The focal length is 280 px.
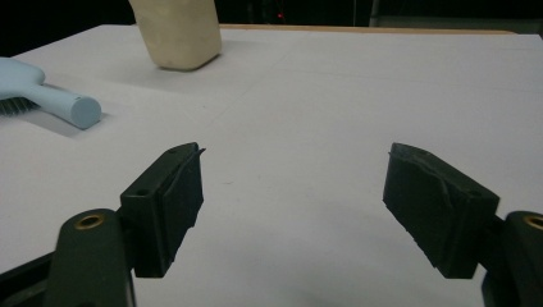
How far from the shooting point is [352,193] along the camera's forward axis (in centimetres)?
17.4

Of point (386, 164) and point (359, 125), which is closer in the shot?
point (386, 164)

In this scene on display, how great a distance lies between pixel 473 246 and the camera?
0.230 feet

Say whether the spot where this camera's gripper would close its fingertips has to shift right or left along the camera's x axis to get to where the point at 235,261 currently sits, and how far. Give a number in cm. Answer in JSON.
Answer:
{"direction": "left", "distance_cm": 2.8}

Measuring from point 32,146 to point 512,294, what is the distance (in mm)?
341

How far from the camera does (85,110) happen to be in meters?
0.26

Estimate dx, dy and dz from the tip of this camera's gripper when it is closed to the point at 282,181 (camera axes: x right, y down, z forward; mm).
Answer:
(-1, 12, 76)

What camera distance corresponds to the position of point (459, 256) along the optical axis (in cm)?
7.2

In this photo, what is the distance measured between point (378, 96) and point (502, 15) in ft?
5.32

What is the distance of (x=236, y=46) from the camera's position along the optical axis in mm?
417

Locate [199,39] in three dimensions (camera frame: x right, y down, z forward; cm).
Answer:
(-8.9, -14.2, 34.4)

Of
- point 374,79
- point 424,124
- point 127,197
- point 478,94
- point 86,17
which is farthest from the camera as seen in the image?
point 86,17

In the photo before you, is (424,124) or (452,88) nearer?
(424,124)

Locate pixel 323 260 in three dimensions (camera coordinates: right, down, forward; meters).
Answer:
(0.027, 0.055, 0.142)

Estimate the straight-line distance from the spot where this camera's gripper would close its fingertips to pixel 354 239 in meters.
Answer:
0.07

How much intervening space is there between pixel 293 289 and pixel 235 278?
1.18 inches

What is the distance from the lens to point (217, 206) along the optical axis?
0.581 ft

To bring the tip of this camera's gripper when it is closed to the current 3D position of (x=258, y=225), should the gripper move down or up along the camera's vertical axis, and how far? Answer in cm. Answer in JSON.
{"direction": "down", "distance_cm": 3.6}

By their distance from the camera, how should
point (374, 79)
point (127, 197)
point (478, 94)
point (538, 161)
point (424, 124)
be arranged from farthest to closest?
point (374, 79)
point (478, 94)
point (424, 124)
point (538, 161)
point (127, 197)

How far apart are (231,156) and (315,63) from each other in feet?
0.61

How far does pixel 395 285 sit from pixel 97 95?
0.36m

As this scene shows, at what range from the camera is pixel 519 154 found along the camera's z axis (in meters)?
0.18

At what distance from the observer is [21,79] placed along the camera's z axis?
0.30 meters

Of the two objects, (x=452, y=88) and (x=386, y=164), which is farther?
(x=452, y=88)

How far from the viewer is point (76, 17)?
1.18m

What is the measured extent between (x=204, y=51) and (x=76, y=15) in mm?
1199

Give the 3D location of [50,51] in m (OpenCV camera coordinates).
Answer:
(-0.407, -0.188, 0.510)
